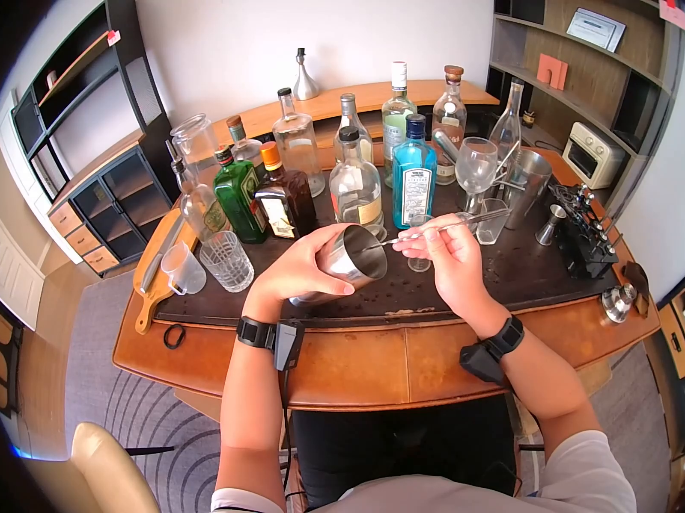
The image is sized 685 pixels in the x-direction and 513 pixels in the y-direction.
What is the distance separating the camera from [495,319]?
0.914 feet

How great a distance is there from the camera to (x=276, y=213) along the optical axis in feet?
1.619

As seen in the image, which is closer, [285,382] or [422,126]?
[285,382]

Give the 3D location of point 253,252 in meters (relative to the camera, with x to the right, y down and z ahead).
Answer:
(-0.198, -0.008, 0.565)

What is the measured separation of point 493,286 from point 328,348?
315 millimetres

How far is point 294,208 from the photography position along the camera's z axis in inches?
19.18

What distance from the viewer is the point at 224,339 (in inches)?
17.16

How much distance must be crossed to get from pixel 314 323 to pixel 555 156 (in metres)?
0.929

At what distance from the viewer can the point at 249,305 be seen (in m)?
0.336

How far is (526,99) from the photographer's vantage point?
124.7 cm

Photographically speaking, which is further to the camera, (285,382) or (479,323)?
(285,382)

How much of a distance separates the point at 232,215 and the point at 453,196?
1.630 ft

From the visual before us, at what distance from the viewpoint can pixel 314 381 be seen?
1.204 ft

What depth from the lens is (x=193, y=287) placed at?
19.87 inches

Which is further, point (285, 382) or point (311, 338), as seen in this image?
point (311, 338)

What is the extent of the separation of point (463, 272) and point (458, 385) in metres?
0.184

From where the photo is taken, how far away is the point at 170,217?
63.0cm

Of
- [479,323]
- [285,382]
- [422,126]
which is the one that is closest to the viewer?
[479,323]

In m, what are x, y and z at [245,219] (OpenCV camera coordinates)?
(-0.199, -0.075, 0.510)

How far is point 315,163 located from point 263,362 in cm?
44.3

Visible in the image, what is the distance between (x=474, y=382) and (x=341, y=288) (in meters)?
0.248

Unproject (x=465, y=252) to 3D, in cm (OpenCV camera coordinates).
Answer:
(14.0, -0.5, 27.7)

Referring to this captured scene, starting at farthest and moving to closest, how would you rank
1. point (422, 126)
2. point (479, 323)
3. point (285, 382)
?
point (422, 126)
point (285, 382)
point (479, 323)
